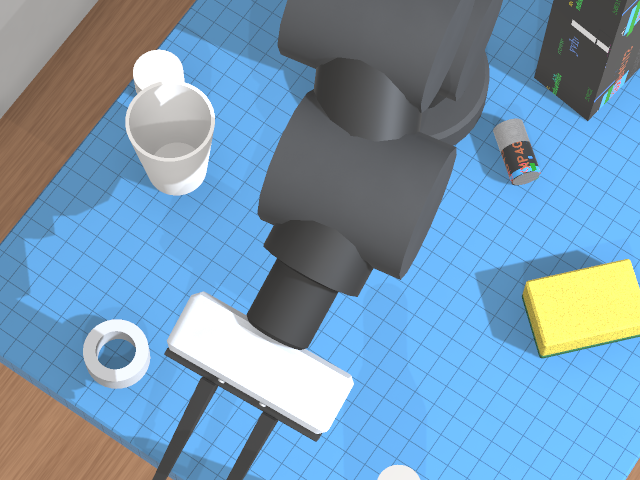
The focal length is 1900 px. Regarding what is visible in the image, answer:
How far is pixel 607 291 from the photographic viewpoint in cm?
151.2

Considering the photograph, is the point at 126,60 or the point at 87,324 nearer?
the point at 87,324

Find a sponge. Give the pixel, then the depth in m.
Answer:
(583, 308), 1.507 m

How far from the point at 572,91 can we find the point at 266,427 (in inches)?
16.92

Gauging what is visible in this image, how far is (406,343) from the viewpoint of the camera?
1.530 metres

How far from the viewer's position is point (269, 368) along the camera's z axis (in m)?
1.342

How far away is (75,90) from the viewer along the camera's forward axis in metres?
2.299

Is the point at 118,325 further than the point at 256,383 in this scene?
Yes

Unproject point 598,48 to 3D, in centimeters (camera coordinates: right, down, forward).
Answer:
(22.0, -15.1, 149.8)

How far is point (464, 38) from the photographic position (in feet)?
4.727

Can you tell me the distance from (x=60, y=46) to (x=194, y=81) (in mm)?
743

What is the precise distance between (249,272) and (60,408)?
663 mm

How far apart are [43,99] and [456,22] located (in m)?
1.077

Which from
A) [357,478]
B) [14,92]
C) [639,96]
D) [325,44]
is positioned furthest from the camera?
[14,92]

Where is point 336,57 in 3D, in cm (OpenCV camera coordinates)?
(1.1, -12.5, 130.4)

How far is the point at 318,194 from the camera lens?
129.7cm

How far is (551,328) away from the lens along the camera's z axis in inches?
59.05

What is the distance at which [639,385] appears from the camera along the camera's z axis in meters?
1.518
